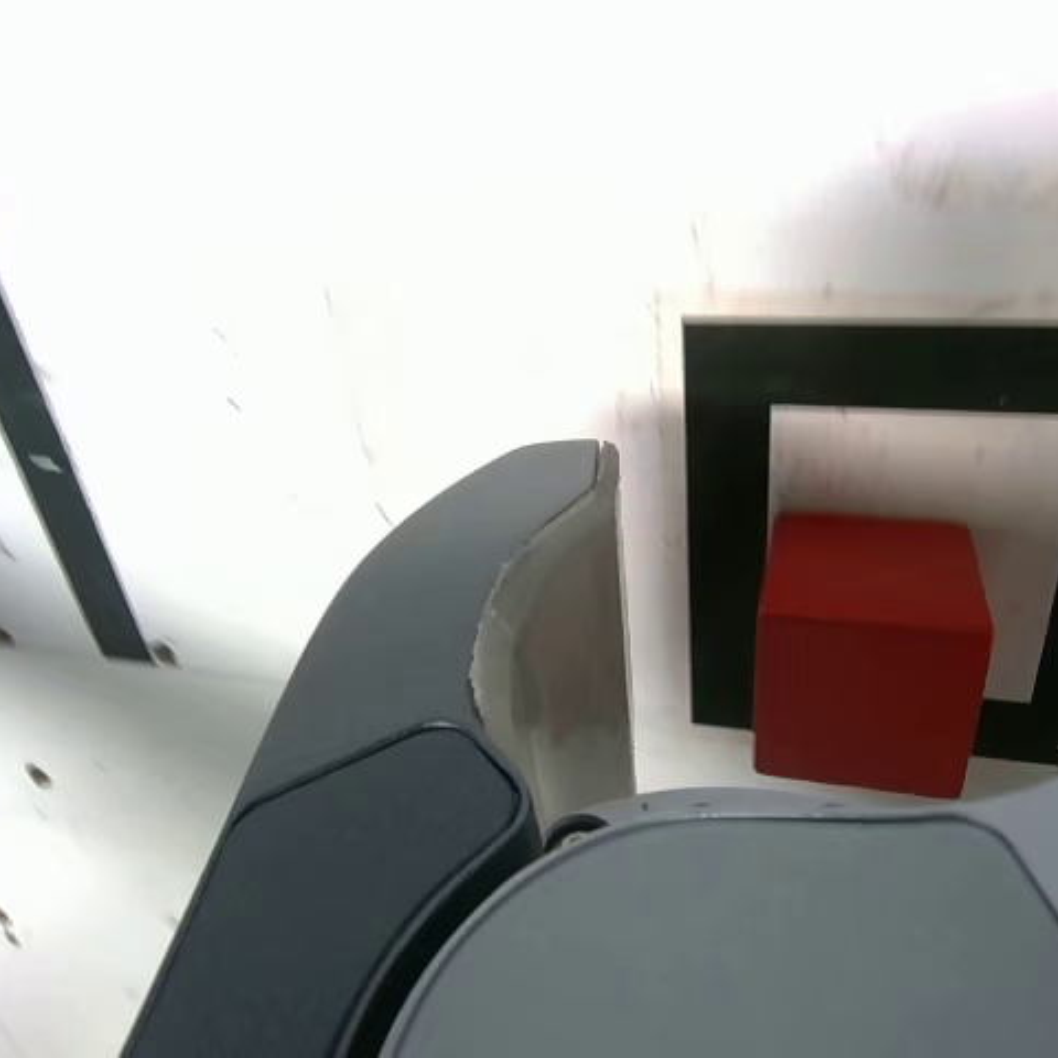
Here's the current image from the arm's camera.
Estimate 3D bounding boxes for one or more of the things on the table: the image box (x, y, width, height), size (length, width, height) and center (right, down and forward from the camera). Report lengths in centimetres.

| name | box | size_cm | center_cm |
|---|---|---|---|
| red cube | [754, 514, 240, 284] | [3.9, 3.9, 4.1] | [6.8, 2.3, 17.0] |

